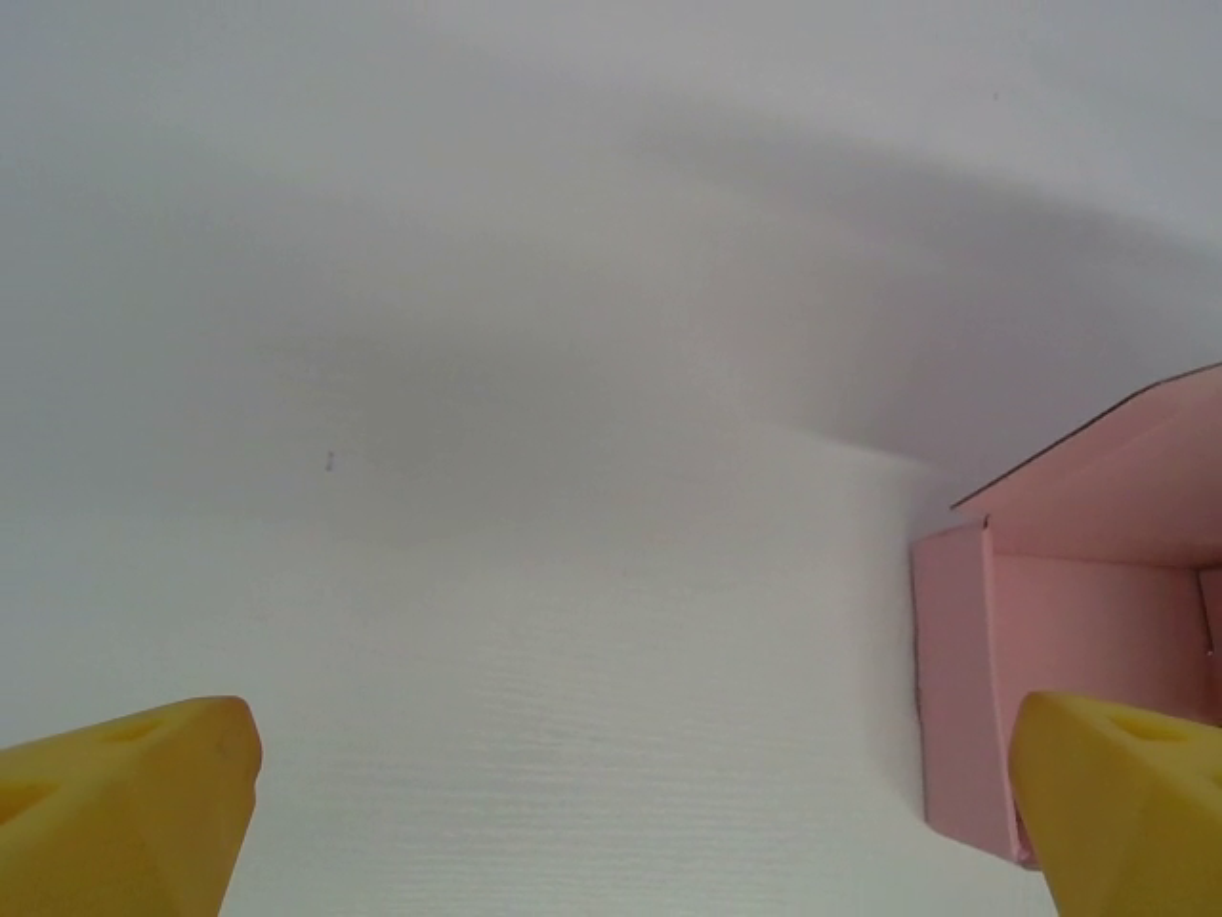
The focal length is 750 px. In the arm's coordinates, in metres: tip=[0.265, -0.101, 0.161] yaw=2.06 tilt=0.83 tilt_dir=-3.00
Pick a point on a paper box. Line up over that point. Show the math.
Paper box: pixel (1072, 629)
Spot straight below the gripper: (451, 714)
Offset right in the picture ≈ 0.241 m
Offset up in the picture ≈ 0.031 m
Picture right, in the arm's axes = (cos(yaw), sin(yaw)) = (cos(2.06), sin(2.06)) = (-0.470, 0.883)
Picture up, in the arm's axes = (-sin(yaw), cos(yaw)) = (-0.883, -0.470)
Move = offset right · picture right + offset up · picture up = 0.241 · (-0.470, 0.883) + 0.031 · (-0.883, -0.470) = (-0.141, 0.198) m
Goal = tip + move = (0.265, -0.101) + (-0.141, 0.198) = (0.124, 0.097) m
Length of the move = √((-0.141)² + 0.198²) = 0.243 m
Lined up before moving (within 0.02 m)? 0.243 ≥ 0.02, so no
